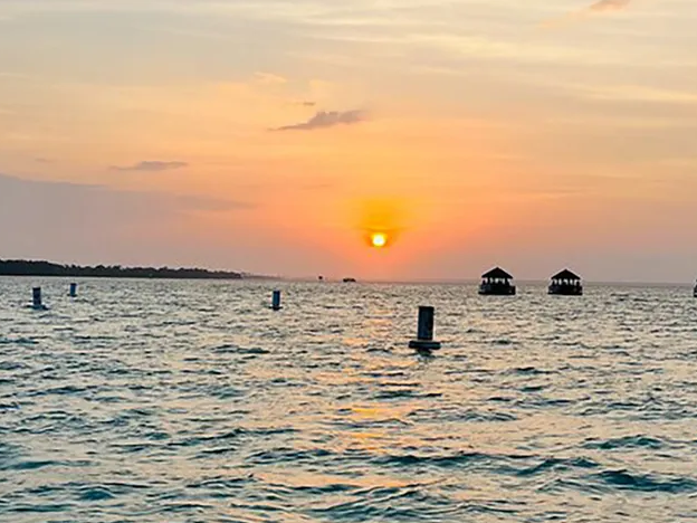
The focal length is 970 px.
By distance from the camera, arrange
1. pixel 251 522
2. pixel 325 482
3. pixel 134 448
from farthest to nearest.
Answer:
pixel 134 448 > pixel 325 482 > pixel 251 522

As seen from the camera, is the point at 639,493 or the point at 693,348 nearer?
the point at 639,493

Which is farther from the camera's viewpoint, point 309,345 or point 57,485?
point 309,345

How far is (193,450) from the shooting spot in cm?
1623

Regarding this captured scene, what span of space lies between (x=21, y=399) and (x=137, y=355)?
44.6 feet

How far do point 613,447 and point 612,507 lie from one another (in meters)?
4.86

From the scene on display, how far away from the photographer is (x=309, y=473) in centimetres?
1447

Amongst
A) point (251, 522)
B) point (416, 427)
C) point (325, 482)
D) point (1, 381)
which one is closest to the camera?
point (251, 522)

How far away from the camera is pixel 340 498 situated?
42.1ft

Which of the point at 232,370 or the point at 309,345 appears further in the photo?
the point at 309,345

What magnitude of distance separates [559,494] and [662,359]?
90.6ft

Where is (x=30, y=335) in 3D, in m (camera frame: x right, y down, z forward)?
(-15.18, 3.57, 47.34)

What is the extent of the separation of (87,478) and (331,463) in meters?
3.69

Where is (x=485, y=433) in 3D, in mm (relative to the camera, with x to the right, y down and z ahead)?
(2680, 3361, 18816)

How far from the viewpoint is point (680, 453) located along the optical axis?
16.7 meters

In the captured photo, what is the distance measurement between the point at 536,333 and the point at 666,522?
153ft

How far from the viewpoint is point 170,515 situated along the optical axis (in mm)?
11780

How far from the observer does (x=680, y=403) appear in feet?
79.4

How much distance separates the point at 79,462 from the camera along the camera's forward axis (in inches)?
598

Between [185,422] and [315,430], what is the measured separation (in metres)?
2.72

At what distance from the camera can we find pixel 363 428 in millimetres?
19317

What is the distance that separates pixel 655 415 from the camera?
864 inches

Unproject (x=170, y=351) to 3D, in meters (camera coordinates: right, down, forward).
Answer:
(-7.08, 3.59, 39.07)
